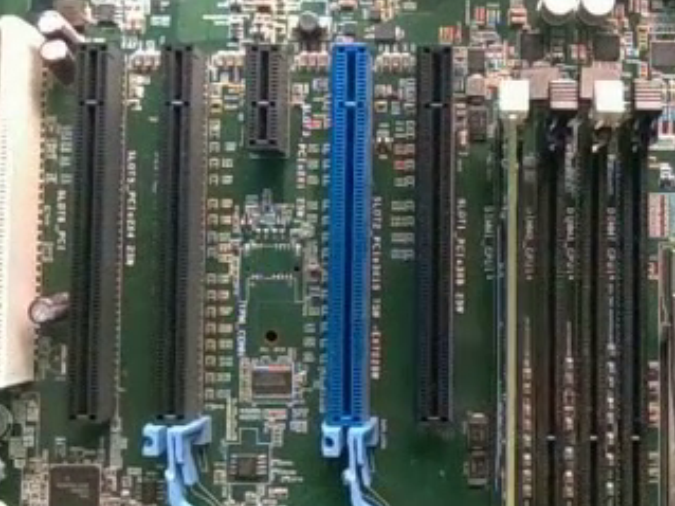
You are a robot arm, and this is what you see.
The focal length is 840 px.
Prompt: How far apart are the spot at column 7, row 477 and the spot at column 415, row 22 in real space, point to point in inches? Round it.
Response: 6 in

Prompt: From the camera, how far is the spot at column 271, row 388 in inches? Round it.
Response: 8 in

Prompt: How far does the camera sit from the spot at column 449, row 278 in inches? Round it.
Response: 8 in

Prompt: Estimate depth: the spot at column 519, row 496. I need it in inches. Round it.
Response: 8 in

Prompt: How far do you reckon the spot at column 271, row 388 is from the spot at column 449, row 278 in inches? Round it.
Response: 2 in

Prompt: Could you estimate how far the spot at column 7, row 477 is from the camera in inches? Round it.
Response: 9 in

